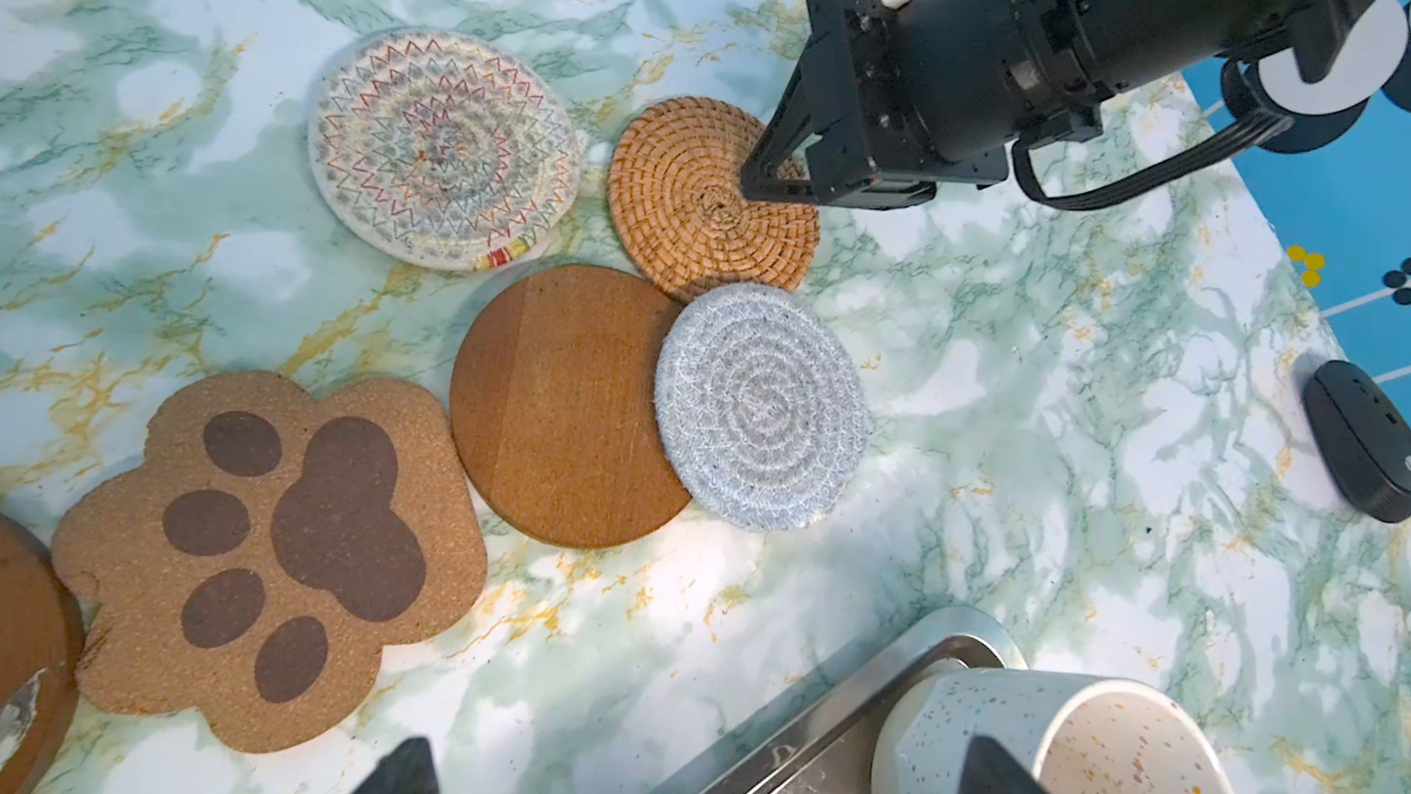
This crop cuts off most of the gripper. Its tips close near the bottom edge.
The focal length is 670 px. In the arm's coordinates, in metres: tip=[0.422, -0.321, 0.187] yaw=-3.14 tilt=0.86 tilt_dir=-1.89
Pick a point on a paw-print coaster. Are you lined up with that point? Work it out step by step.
Paw-print coaster: pixel (288, 544)
Going straight down, the gripper lands at: (526, 695)
Error right in the image ≈ -0.084 m
Error up in the image ≈ 0.047 m
Image right, in the arm's axes = (cos(yaw), sin(yaw)) = (cos(-3.14), sin(-3.14)) = (-1.000, -0.002)
Image up, in the arm's axes = (-sin(yaw), cos(yaw)) = (0.002, -1.000)
Move = error right × image right + error up × image up = -0.084 × (-1.000, -0.002) + 0.047 × (0.002, -1.000) = (0.084, -0.047) m
Target = tip + move = (0.422, -0.321) + (0.084, -0.047) = (0.506, -0.368) m
Distance to move = √(0.084² + (-0.047)²) = 0.096 m
Lined up (within 0.02 m)? 0.096 ≥ 0.02, so no
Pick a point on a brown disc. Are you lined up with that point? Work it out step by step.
Brown disc: pixel (556, 432)
Going straight down, the gripper lands at: (526, 695)
Error right in the image ≈ 0.004 m
Error up in the image ≈ 0.090 m
Image right, in the arm's axes = (cos(yaw), sin(yaw)) = (cos(-3.14), sin(-3.14)) = (-1.000, -0.002)
Image up, in the arm's axes = (-sin(yaw), cos(yaw)) = (0.002, -1.000)
Move = error right × image right + error up × image up = 0.004 × (-1.000, -0.002) + 0.090 × (0.002, -1.000) = (-0.004, -0.090) m
Target = tip + move = (0.422, -0.321) + (-0.004, -0.090) = (0.418, -0.411) m
Distance to move = √((-0.004)² + (-0.090)²) = 0.090 m
Lined up (within 0.02 m)? 0.090 ≥ 0.02, so no
